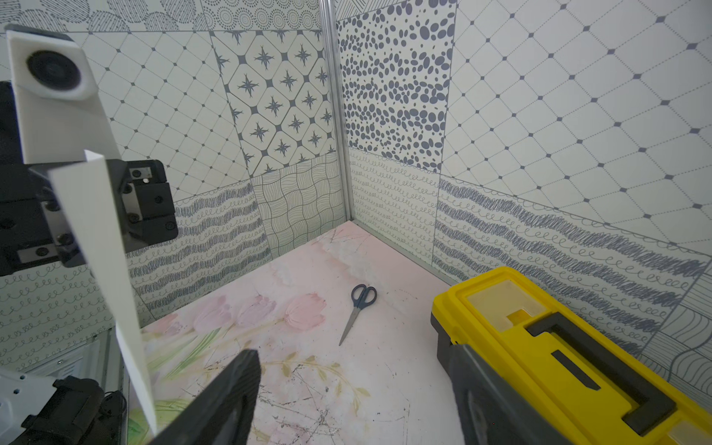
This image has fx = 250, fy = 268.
Prompt: As viewed from the wrist camera, by how much is the toolbox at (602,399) above or below the gripper's line in centimeters? A rough figure will do.
Response: Down 20 cm.

Prompt: Looking at the gripper, is the toolbox off to its left or its right?
Response: Right.

Prompt: Would the gripper still be short of the toolbox after advancing 14 cm in the direction it points?
Response: No.

